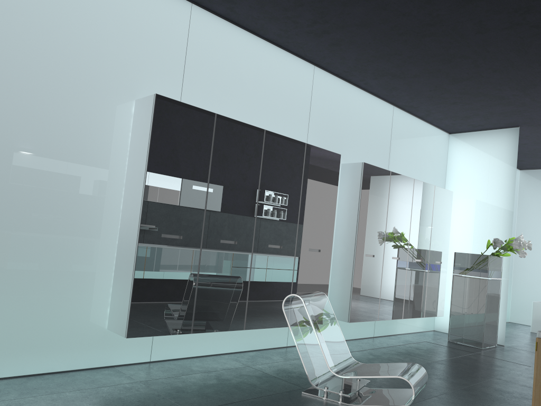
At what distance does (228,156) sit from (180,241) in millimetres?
1036

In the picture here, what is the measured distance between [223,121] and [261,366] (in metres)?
2.62

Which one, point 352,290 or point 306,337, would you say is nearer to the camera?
point 306,337

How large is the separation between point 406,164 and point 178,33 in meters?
4.65

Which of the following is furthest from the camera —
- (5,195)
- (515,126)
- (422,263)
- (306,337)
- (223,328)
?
(515,126)

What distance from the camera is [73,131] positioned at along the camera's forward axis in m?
4.17

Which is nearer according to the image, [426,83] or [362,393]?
[362,393]

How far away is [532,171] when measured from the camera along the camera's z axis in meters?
11.5

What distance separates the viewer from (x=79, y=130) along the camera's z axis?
421cm

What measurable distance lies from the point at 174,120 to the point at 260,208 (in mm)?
1378

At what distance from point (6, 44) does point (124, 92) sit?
40.9 inches

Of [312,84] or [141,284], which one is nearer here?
[141,284]

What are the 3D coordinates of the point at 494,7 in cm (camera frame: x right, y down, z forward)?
(215, -197, 449)

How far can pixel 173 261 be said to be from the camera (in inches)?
175

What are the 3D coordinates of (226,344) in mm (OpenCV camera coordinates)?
(-504, 1517, 5421)

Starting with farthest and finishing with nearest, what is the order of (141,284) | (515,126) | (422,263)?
1. (515,126)
2. (422,263)
3. (141,284)

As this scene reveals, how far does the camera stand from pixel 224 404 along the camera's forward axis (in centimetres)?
377

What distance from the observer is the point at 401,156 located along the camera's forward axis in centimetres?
791

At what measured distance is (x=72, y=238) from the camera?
13.7ft

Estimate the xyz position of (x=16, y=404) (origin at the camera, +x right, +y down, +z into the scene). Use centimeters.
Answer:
(-181, 136, 332)

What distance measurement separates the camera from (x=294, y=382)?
4.56 metres

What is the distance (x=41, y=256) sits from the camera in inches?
158

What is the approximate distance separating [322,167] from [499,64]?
8.19ft
